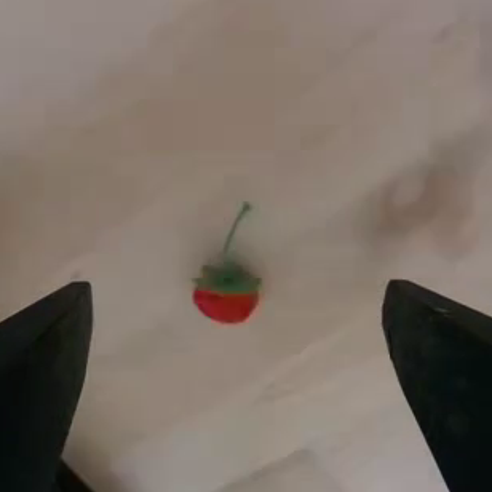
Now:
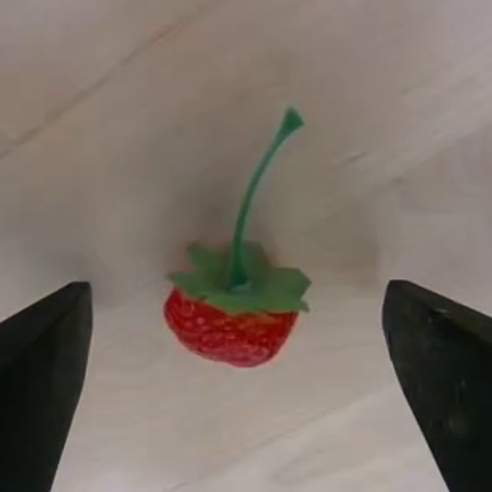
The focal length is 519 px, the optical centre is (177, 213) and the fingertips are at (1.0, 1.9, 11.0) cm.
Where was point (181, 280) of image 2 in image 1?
[199, 282]
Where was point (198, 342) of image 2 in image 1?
[210, 314]
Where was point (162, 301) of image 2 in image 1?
[191, 292]
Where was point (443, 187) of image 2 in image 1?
[330, 235]
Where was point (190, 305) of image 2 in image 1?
[203, 293]
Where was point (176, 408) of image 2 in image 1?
[200, 351]
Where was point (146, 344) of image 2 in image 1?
[182, 315]
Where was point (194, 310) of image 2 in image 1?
[205, 296]
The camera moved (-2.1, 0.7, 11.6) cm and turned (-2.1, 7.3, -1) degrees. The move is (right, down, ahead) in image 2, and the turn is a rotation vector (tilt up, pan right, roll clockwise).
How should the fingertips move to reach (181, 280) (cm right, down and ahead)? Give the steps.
In image 1: (199, 282)
Lens distortion: small
Corrected for the turn = (199, 282) rotated by (2.1, -7.3, 1) degrees = (132, 263)
Disparity in x = 132 − 181 = -49 px
Pixels from centre = 132 − 177 = -45 px
Depth = (focal length × move right − pixels from centre × move ahead) ÷ disparity = (519 × (-2.1) − (-45) × 11.6) ÷ (-49) = (-1089.9 − (-522)) ÷ (-49) = -567.9 ÷ (-49) = 11.6 cm
Right of the camera = (x − centre x) × depth ÷ focal length = (181 − 177) × 11.6 ÷ 519 = 0.1 cm
Down from the camera = (y − centre y) × depth ÷ focal length = (280 − 213) × 11.6 ÷ 519 = 1.5 cm
Offset = (right, down, depth) − fingertips = (0.1, 1.5, 11.6) − (1.0, 1.9, 11.0) = (-0.9, -0.4, 0.6) cm
Would the fingertips close on that exact spot? maybe
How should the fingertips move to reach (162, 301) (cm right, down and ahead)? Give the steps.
In image 1: (191, 292)
Lens distortion: small
Corrected for the turn = (191, 292) rotated by (2.1, -7.3, 1) degrees = (124, 273)
Disparity in x = 124 − 162 = -38 px
Pixels from centre = 124 − 177 = -53 px
Depth = (focal length × move right − pixels from centre × move ahead) ÷ disparity = (519 × (-2.1) − (-53) × 11.6) ÷ (-38) = (-1089.9 − (-614.8)) ÷ (-38) = -475.1 ÷ (-38) = 12.5 cm
Right of the camera = (x − centre x) × depth ÷ focal length = (162 − 177) × 12.5 ÷ 519 = -0.4 cm
Down from the camera = (y − centre y) × depth ÷ focal length = (301 − 213) × 12.5 ÷ 519 = 2.1 cm
Offset = (right, down, depth) − fingertips = (-0.4, 2.1, 12.5) − (1.0, 1.9, 11.0) = (-1.4, 0.2, 1.5) cm
Would the fingertips close on that exact spot? maybe
